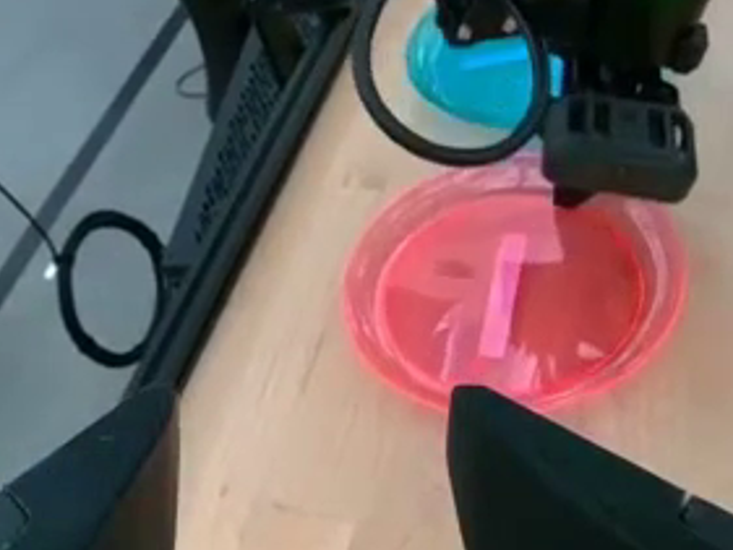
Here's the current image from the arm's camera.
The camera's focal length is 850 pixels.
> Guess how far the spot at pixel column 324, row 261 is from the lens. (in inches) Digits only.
18.1
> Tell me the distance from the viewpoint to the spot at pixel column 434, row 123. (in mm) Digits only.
510
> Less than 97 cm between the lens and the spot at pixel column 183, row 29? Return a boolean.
False
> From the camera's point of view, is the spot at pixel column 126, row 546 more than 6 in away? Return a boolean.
False
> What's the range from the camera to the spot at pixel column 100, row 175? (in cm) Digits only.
198.2
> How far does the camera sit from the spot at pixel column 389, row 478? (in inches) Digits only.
14.7
